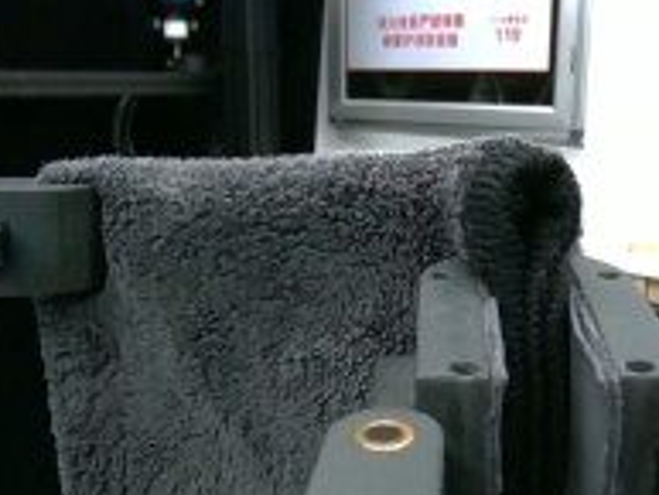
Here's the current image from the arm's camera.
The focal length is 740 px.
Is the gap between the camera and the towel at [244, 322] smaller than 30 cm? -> yes
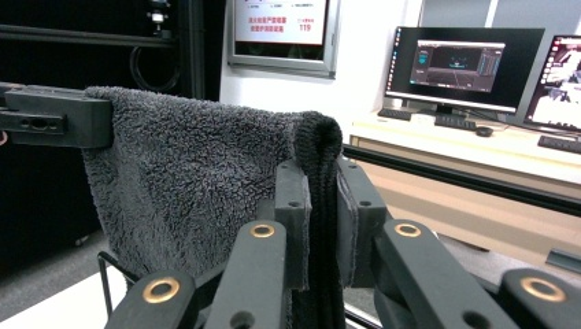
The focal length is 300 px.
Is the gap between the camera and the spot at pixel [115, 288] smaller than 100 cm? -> yes
